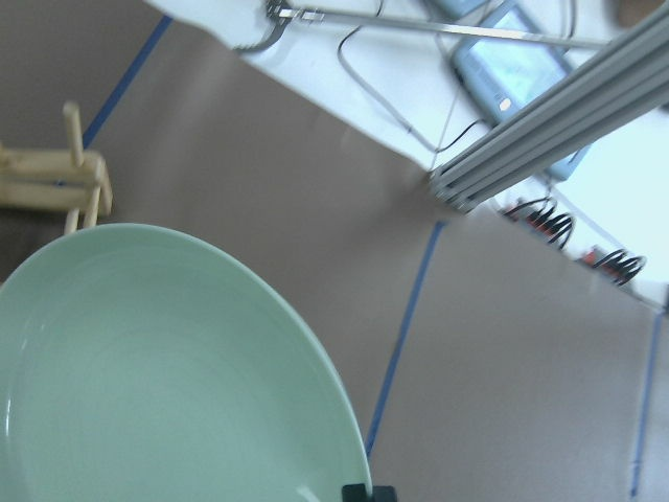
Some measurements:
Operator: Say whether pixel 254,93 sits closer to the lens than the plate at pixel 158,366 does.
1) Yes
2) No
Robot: 2
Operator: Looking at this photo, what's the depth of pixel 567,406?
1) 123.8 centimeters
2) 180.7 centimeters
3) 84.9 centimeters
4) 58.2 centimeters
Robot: 4
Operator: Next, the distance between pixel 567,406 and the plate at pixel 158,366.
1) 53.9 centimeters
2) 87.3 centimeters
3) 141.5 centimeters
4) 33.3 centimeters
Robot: 1
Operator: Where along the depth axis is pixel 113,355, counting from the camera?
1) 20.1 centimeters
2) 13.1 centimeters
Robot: 1
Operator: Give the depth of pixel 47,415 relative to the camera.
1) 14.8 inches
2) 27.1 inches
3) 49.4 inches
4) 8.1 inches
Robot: 4
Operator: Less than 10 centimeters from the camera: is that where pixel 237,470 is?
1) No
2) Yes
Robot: 1
